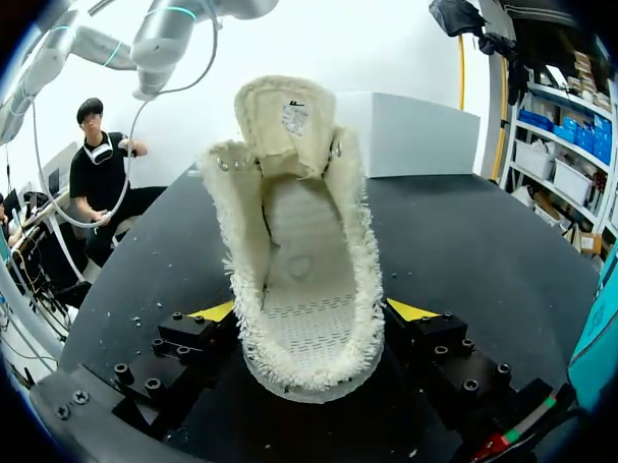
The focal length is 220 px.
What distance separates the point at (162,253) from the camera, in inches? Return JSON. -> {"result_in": 7.3}
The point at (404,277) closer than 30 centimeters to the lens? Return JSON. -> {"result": true}
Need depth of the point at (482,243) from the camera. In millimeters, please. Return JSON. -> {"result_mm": 178}
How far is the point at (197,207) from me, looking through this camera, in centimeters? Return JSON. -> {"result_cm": 27.3}
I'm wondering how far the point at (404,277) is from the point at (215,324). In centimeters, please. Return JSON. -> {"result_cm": 13.6}
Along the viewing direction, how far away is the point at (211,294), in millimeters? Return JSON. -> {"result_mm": 144}
